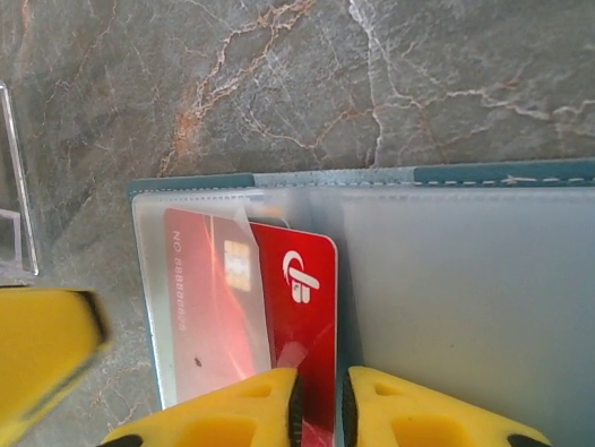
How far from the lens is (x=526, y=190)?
0.066 m

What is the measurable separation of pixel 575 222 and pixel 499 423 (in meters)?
0.032

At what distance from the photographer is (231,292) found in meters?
0.106

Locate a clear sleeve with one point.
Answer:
[199,293]

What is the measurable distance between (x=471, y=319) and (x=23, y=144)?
0.702 feet

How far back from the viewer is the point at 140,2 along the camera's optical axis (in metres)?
0.129

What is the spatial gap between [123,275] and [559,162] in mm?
149

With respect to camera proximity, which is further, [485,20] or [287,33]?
[287,33]

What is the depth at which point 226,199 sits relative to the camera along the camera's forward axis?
0.111 m

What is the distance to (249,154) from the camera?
11.0cm

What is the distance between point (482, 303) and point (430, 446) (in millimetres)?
25

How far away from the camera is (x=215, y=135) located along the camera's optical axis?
11.7cm

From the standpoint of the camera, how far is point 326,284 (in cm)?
8.5

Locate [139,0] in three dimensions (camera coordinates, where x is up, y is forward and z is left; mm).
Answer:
(64, 129, 45)

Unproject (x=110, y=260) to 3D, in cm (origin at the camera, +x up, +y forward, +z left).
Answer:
(-1.4, 17.2, 7.1)

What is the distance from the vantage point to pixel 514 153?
0.069 metres

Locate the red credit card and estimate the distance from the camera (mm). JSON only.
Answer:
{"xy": [309, 303], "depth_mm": 89}

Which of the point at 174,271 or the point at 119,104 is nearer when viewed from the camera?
the point at 174,271

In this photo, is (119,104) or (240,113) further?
(119,104)
